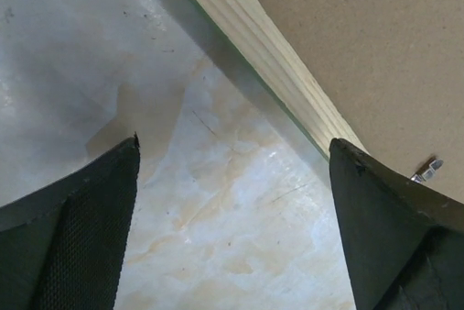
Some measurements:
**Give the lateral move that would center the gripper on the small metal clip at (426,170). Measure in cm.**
The TCP must translate sideways to align with the small metal clip at (426,170), by 10 cm right.

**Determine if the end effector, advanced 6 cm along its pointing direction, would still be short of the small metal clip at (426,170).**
No

